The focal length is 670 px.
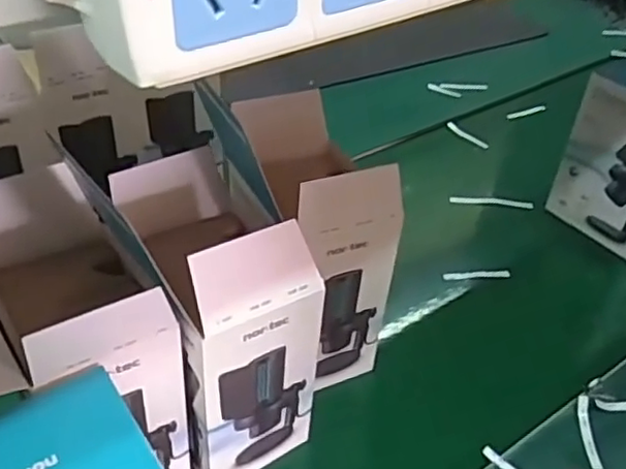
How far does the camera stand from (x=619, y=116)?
0.857 m

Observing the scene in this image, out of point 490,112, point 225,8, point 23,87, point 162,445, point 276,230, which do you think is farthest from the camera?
point 490,112

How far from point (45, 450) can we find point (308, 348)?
9.53 inches

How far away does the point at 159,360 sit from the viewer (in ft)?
1.748

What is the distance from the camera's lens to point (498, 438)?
1027mm

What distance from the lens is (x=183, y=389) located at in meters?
0.577

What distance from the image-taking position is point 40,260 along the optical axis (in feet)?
1.889

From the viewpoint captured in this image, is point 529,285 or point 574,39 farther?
point 574,39

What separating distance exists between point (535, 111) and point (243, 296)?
887mm

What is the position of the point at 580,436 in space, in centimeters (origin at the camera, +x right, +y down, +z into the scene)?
(28.7, 21.7, 72.2)

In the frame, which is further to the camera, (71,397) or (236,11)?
(71,397)

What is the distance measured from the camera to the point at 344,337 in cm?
71.4

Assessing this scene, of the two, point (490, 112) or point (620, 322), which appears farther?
point (490, 112)

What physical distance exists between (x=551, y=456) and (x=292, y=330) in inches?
13.02

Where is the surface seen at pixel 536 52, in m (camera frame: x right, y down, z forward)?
(0.474, -0.386, 1.398)

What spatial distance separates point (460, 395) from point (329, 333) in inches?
17.41

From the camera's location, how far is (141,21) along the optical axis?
14.4cm

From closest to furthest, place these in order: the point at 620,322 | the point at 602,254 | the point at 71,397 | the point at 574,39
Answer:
the point at 71,397 < the point at 602,254 < the point at 620,322 < the point at 574,39

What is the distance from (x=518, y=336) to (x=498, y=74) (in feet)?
1.942

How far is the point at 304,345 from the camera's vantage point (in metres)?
0.599

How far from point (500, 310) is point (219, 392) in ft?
1.955

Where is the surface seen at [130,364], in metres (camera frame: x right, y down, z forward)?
(-0.139, 0.099, 0.511)

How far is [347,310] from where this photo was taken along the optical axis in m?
0.687
